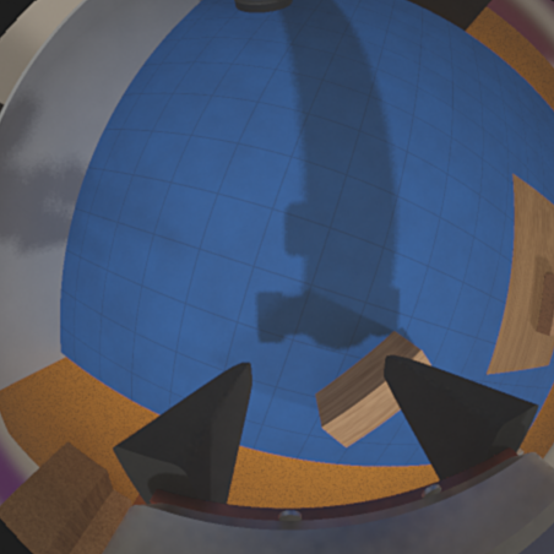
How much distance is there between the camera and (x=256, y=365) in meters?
0.225

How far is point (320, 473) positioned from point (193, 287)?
1.611m

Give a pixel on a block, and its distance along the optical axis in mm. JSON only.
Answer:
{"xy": [363, 392], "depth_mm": 171}

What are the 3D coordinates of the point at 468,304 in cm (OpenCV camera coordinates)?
(22.1, 3.2, 20.8)

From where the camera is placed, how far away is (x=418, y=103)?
19.2 cm

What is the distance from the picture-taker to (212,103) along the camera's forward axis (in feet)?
0.674

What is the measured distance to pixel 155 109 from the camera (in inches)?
8.21

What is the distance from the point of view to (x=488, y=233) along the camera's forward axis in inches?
7.86

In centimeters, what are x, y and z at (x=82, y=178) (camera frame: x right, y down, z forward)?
(-25.8, -12.8, 21.8)

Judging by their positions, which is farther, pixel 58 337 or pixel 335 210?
pixel 58 337

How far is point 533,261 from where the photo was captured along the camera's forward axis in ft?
0.643

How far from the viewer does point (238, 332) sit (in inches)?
8.77

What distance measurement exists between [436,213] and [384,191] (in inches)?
2.59

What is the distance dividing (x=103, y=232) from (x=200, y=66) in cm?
23.4

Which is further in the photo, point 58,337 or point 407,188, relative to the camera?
point 58,337

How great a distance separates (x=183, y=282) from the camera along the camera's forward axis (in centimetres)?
22.2

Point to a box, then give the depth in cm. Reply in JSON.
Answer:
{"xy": [552, 304], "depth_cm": 17.5}

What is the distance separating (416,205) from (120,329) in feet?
1.156
